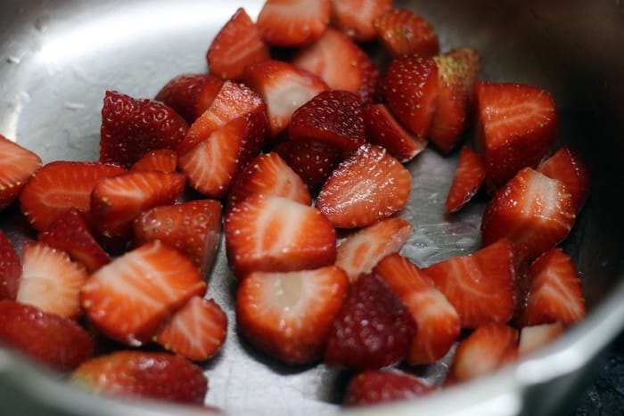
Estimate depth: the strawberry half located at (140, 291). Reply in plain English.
In camera coordinates, the strawberry half located at (140, 291) has a depth of 0.323 m.
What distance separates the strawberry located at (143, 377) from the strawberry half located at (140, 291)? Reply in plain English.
As the crow flies, the strawberry located at (143, 377) to the strawberry half located at (140, 291) is 0.025 m.
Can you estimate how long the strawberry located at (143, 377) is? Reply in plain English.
The longest visible dimension of the strawberry located at (143, 377) is 0.033 m.
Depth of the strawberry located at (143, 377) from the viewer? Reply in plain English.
The distance from the camera to the strawberry located at (143, 377) comes out to 0.309 m.
